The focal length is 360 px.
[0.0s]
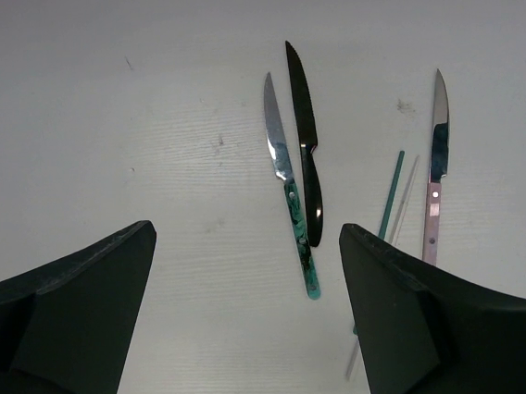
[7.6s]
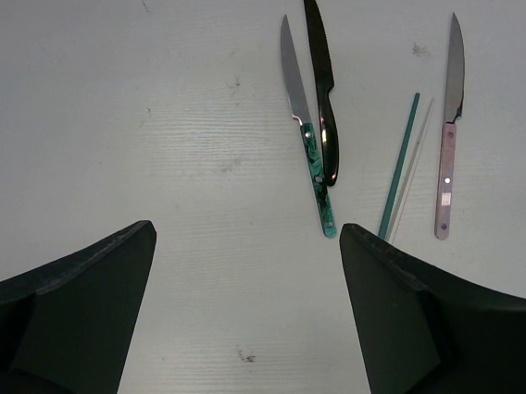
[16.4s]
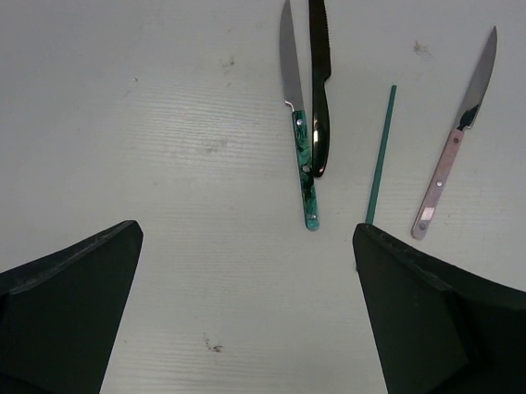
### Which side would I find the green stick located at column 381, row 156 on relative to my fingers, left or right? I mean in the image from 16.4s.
right

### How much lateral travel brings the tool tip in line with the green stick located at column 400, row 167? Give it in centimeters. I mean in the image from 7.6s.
right: 14.4cm

